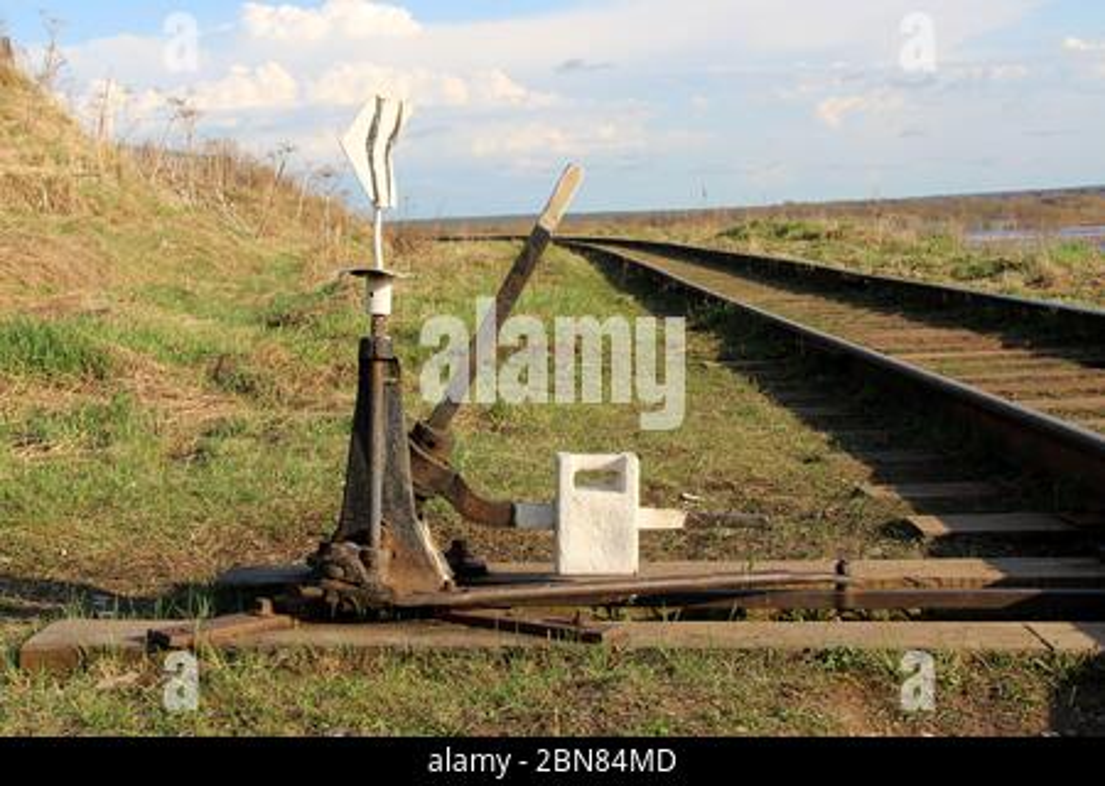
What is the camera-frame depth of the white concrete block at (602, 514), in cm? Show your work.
Edge pixels: (597, 453), (597, 575)
Actual size across the line of sight: about 35.2 cm
Apparent size = 575 - 453 = 122 px
Focal length: about 1390 px
Distance from the camera = focal length * actual size / apparent size = 1390 * 35.2 / 122 = 401.0 cm
